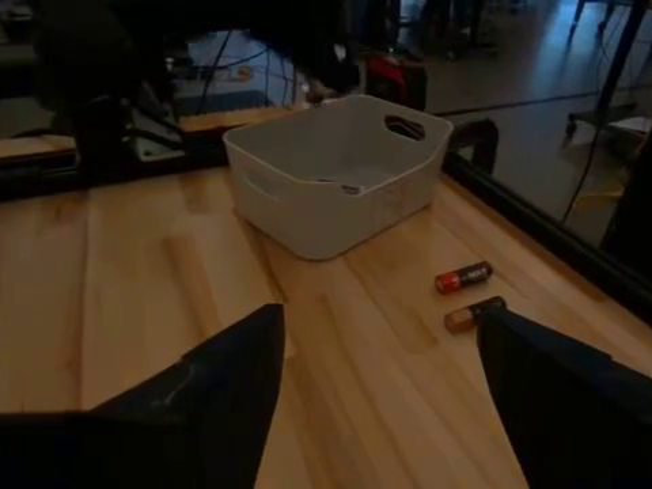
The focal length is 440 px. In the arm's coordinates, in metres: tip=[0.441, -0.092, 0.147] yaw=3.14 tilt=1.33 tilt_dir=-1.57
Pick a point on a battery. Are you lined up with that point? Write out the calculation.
Battery: at (474, 273)
Going straight down, the gripper lands: below the image
Error right in the image: about 0.098 m
Error up in the image: about 0.202 m
Image right, in the arm's axes = (cos(yaw), sin(yaw)) = (cos(3.14), sin(3.14)) = (-1.000, 0.002)
Image up, in the arm's axes = (-sin(yaw), cos(yaw)) = (-0.002, -1.000)
Move = error right * image right + error up * image up = 0.098 * (-1.000, 0.002) + 0.202 * (-0.002, -1.000) = (-0.098, -0.202) m
Target = tip + move = (0.441, -0.092) + (-0.098, -0.202) = (0.343, -0.294) m
Distance to move = sqrt((-0.098)^2 + (-0.202)^2) = 0.225 m
Lined up (within 0.02 m)? 0.225 >= 0.02, so no
